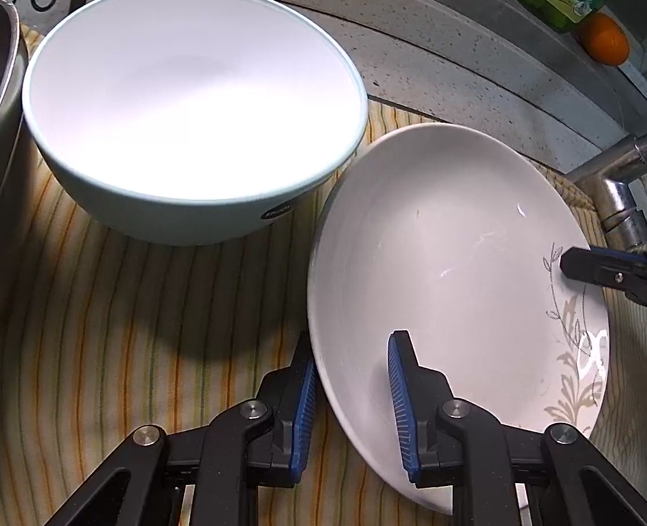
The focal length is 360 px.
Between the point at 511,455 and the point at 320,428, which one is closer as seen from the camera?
the point at 511,455

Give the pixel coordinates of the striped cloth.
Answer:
(130, 328)

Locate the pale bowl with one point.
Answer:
(194, 108)

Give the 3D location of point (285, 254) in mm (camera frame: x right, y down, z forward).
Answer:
(-15, -4, 141)

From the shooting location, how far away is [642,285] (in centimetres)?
11.9

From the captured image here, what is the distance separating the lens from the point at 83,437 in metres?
0.094

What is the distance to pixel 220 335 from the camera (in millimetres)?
123

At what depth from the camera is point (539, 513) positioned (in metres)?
0.052

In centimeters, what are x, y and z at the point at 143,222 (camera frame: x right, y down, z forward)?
(-4.3, -0.9, 7.6)

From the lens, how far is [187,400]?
112mm

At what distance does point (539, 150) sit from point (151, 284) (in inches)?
14.08

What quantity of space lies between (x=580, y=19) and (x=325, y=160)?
366 millimetres

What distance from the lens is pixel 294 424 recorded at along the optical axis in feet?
0.252

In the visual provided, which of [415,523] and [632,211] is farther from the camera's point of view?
[632,211]

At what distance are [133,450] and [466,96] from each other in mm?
340

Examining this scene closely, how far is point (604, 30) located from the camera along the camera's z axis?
242mm

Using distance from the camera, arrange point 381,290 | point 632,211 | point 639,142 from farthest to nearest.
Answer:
point 632,211
point 639,142
point 381,290

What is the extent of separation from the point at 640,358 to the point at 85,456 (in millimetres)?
390

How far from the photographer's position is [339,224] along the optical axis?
128 mm
